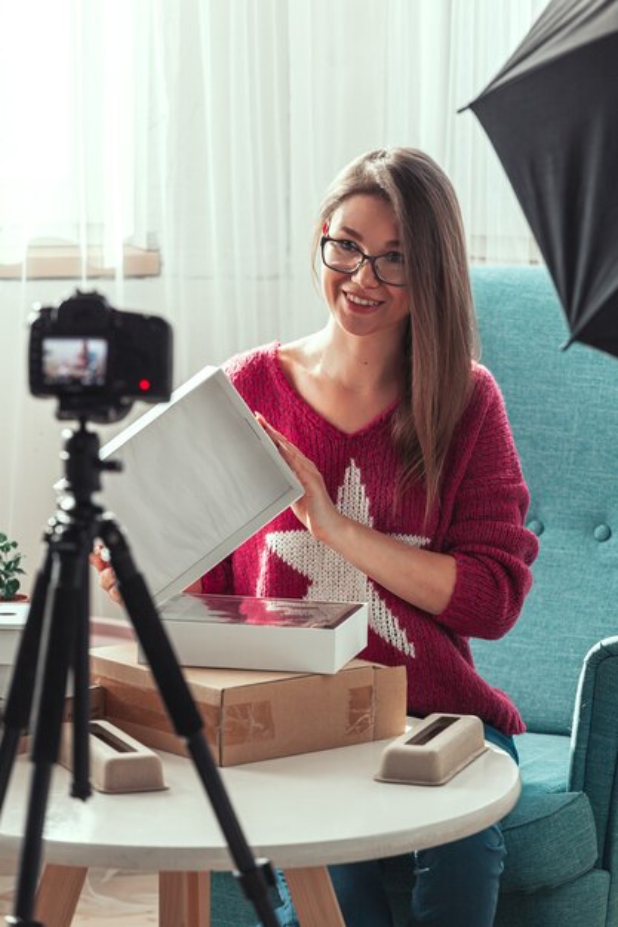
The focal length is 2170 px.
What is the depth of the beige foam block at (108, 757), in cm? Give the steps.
Endpoints: (63, 724), (164, 790)
Physical span ~ 14.2 cm
Span in the image = sqrt((164 - 63)**2 + (790 - 724)**2) = 121 px
Depth = focal length * physical span / span in the image = 2170 * 14.2 / 121 = 254.7 cm
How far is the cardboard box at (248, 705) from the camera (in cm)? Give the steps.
Endpoints: (97, 697), (405, 719)
Physical span ~ 38.9 cm
Span in the image = sqrt((405 - 97)**2 + (719 - 697)**2) = 309 px
Depth = focal length * physical span / span in the image = 2170 * 38.9 / 309 = 273.2 cm
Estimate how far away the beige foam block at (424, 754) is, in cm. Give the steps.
Endpoints: (383, 782), (476, 717)
Physical span ~ 13.9 cm
Span in the image = sqrt((476 - 383)**2 + (782 - 717)**2) = 113 px
Depth = focal length * physical span / span in the image = 2170 * 13.9 / 113 = 266.9 cm
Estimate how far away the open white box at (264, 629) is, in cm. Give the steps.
Endpoints: (165, 629), (367, 640)
Physical span ~ 25.7 cm
Span in the image = sqrt((367 - 165)**2 + (640 - 629)**2) = 202 px
Depth = focal length * physical span / span in the image = 2170 * 25.7 / 202 = 276.1 cm
